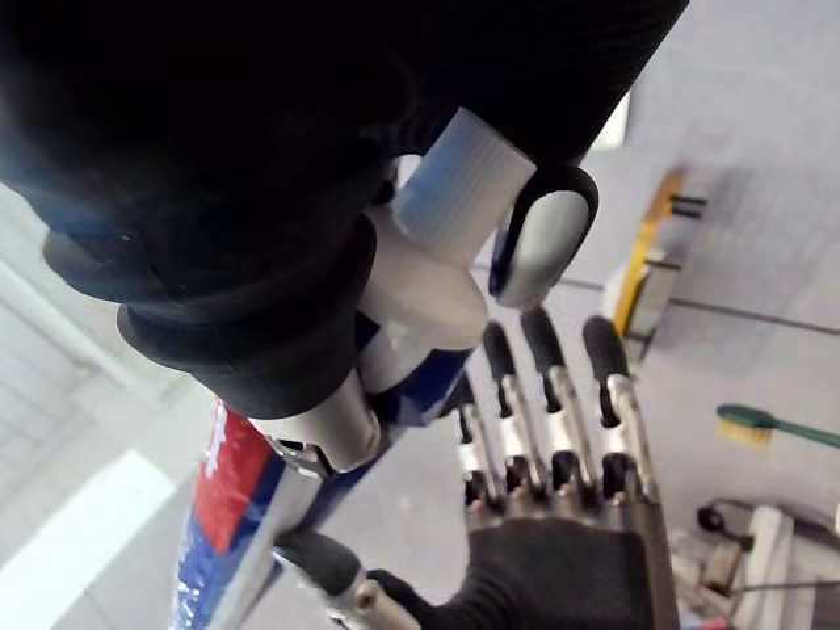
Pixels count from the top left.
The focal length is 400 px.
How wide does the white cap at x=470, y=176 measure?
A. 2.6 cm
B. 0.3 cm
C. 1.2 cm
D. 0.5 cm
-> A.
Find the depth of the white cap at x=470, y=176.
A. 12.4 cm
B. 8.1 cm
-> B.
